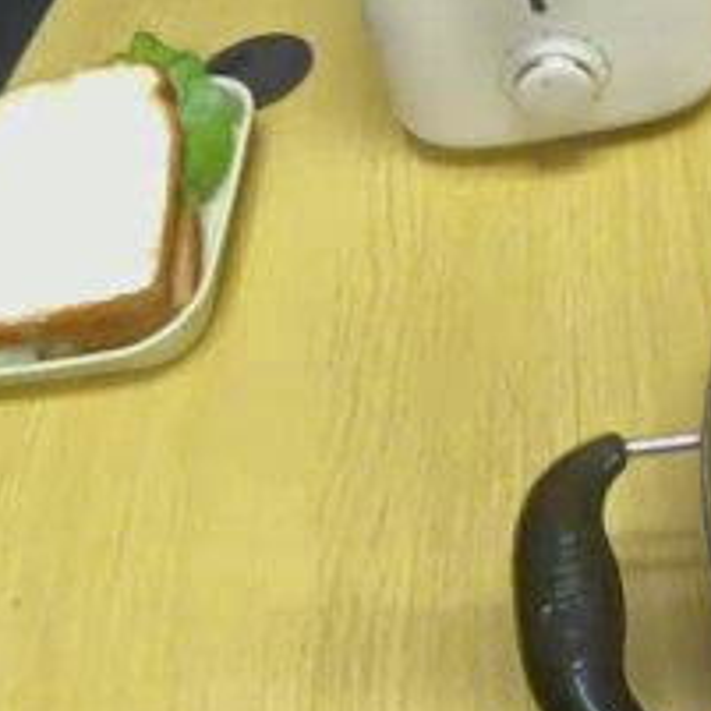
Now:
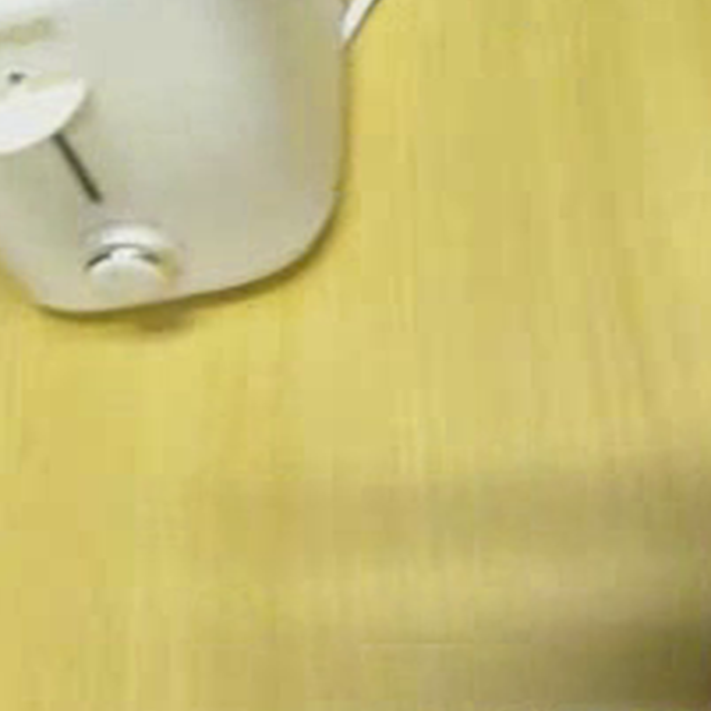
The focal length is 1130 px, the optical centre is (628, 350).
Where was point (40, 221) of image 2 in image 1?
[475, 31]
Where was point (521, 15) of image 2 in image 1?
out of view
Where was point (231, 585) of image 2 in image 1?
[675, 382]
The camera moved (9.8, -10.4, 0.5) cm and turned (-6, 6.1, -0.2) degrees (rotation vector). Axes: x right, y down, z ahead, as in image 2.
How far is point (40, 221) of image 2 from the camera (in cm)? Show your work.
Match in image 1: (475, 31)
Lens distortion: too large to triangulate
Estimated depth: about 31.7 cm
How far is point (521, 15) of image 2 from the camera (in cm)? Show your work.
Match in image 1: out of view, so can't triangulate
Estimated depth: about 45.7 cm
